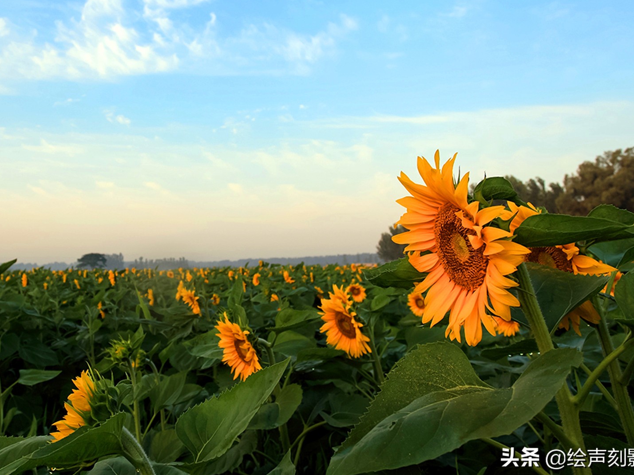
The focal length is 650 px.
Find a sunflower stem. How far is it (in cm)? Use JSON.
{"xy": [617, 382], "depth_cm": 68.4}
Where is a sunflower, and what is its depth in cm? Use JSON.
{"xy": [457, 253], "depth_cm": 72.1}
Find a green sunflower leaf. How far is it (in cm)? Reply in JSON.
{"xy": [442, 408], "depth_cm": 52.9}
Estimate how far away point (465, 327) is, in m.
0.70
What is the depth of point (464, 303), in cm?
71.3
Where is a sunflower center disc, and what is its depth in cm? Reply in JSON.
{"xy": [458, 249], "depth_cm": 72.3}
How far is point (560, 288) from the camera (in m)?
0.68
